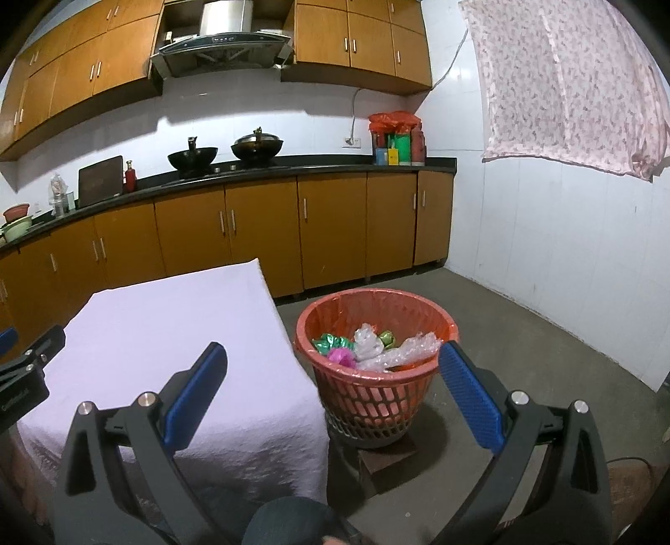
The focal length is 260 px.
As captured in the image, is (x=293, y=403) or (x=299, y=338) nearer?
(x=293, y=403)

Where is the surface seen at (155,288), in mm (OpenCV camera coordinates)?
(-483, 42, 577)

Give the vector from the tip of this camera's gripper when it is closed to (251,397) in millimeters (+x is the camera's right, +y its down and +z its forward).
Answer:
(-106, 121, 156)

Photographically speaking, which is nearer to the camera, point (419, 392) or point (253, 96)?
point (419, 392)

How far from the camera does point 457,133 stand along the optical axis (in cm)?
152.8

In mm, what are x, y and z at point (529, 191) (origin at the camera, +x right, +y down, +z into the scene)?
(1164, -483, 1142)

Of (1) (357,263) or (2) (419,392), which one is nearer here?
(2) (419,392)

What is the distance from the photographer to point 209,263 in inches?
48.62

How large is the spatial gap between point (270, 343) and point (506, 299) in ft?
5.30

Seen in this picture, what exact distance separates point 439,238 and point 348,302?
1499 millimetres

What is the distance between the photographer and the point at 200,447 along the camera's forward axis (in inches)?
8.59

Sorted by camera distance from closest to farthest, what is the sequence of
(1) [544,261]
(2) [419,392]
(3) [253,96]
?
(2) [419,392] < (1) [544,261] < (3) [253,96]

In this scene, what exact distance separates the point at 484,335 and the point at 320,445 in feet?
3.79

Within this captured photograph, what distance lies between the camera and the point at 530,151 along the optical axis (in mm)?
1064

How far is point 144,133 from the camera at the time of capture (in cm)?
122.8

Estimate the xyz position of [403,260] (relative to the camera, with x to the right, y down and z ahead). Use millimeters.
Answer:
(481, -85, 1739)

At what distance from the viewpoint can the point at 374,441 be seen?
43.2 cm

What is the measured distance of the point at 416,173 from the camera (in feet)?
5.06

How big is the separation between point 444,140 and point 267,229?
58.41 inches

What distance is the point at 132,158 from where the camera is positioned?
125.0 centimetres

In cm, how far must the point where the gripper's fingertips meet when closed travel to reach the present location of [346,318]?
43.4

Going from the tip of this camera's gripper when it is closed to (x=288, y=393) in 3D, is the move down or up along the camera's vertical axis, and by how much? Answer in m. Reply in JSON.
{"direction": "down", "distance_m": 0.115}

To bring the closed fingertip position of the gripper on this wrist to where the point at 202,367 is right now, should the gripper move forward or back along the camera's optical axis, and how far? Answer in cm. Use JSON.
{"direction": "back", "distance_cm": 4.1}

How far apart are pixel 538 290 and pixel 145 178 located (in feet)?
8.76

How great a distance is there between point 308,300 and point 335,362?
45.93 inches

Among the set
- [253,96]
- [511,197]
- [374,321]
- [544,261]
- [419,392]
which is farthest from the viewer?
[253,96]

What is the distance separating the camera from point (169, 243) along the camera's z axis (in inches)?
43.69
